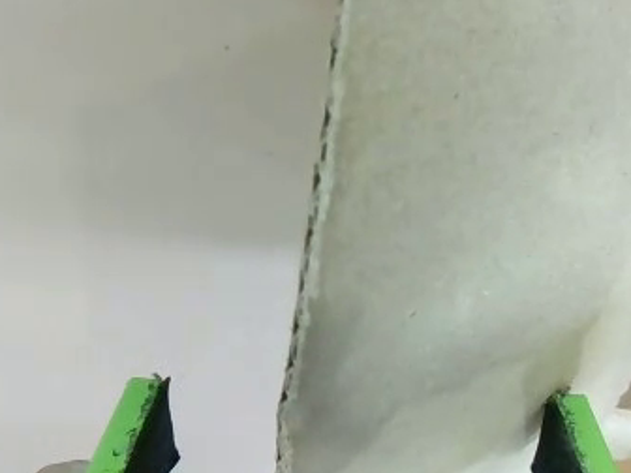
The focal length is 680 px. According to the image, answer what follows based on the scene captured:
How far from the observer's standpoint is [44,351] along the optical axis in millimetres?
308

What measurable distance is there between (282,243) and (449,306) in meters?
0.175

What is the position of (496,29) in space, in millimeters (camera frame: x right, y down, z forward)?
(22, -25, 78)

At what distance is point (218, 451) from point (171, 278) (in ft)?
0.407

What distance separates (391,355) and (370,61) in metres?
0.049

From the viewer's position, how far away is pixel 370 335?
10.0cm

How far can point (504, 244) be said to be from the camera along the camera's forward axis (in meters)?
0.101

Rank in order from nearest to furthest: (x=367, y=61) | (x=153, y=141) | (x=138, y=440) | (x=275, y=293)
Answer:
1. (x=367, y=61)
2. (x=138, y=440)
3. (x=153, y=141)
4. (x=275, y=293)

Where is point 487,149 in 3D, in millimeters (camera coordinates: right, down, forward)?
(23, -12, 88)

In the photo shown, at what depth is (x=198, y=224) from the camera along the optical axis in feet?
0.880

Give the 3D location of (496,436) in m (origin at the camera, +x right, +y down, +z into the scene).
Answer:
(0.038, 0.042, 0.136)

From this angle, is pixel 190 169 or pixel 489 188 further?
pixel 190 169

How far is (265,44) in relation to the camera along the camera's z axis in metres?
0.225

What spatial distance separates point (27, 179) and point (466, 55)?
0.217 m

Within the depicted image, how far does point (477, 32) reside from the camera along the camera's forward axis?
0.253 feet

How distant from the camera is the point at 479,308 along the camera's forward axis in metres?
0.107

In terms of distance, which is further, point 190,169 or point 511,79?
point 190,169

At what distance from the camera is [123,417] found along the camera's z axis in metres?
0.123

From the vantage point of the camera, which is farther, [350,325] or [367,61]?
[350,325]

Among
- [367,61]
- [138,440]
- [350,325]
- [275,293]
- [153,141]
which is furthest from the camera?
[275,293]

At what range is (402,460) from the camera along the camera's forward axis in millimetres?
126

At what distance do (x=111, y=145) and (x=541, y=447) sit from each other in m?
0.183
